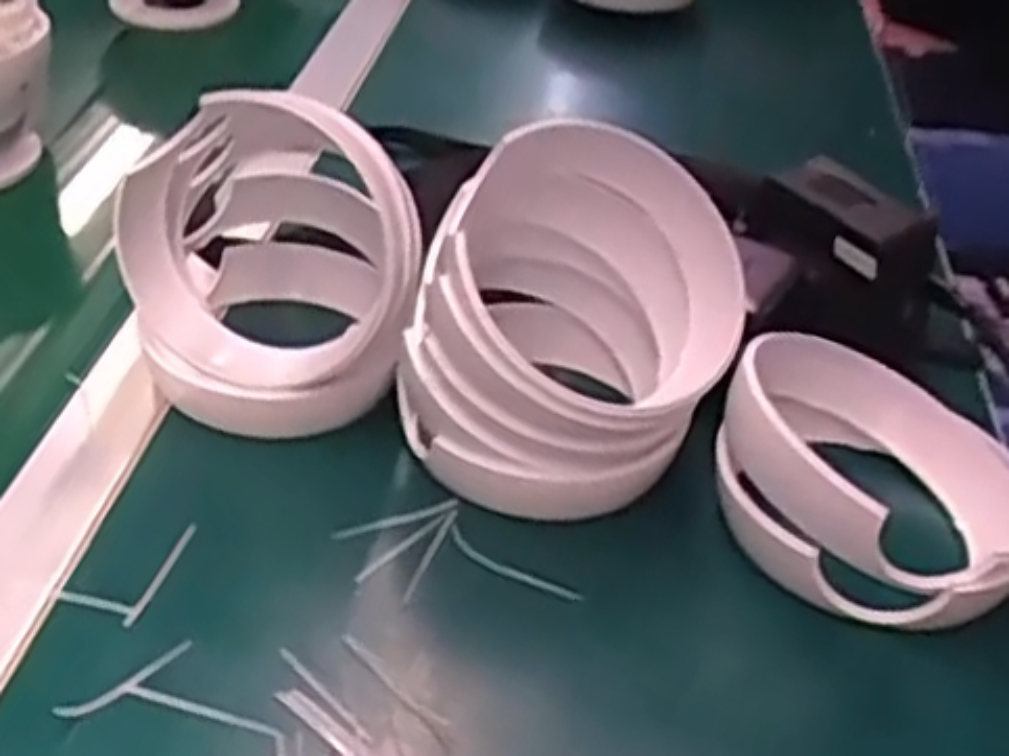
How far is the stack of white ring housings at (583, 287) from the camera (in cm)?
49.5
